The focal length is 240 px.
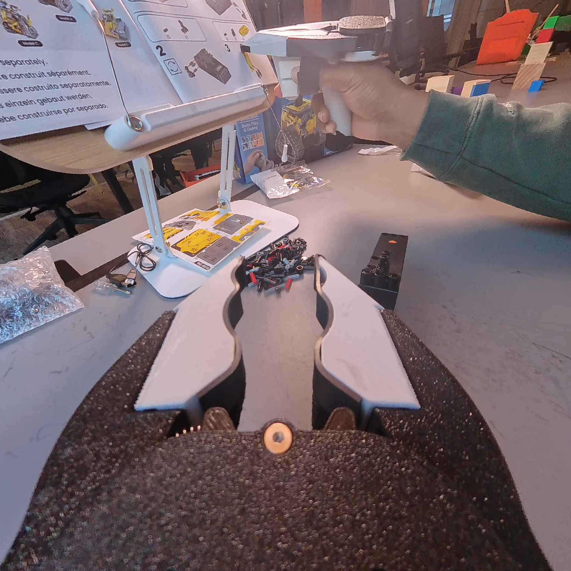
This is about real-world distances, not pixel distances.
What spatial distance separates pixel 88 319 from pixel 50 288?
0.067m

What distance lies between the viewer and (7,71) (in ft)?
0.461

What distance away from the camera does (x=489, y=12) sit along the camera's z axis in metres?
3.579

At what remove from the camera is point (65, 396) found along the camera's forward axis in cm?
20.2

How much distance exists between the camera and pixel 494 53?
82.13 inches

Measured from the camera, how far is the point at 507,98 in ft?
1.940

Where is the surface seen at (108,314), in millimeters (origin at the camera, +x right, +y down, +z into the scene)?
(-200, 32, 271)

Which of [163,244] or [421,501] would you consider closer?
[421,501]

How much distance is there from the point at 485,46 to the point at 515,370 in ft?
10.718

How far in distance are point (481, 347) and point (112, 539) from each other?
241mm

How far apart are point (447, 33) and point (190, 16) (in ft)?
19.430

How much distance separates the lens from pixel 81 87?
16.6cm

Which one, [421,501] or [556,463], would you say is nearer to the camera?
[421,501]

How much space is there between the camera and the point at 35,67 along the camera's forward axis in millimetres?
150

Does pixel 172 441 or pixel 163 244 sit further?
pixel 163 244

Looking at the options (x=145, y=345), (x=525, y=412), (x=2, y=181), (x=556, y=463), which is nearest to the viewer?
(x=145, y=345)

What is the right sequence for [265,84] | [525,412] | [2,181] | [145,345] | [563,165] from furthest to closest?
1. [2,181]
2. [265,84]
3. [563,165]
4. [525,412]
5. [145,345]

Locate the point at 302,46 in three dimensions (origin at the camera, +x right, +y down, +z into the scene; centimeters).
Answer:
(1.7, -24.6, 24.8)

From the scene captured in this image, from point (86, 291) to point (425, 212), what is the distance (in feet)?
1.563

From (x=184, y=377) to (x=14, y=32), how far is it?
9.28 inches

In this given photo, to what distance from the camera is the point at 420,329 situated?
21.3 centimetres

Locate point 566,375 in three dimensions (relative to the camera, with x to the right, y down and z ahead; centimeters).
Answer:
(19.8, 6.3, 17.2)

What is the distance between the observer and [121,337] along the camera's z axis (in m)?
0.243
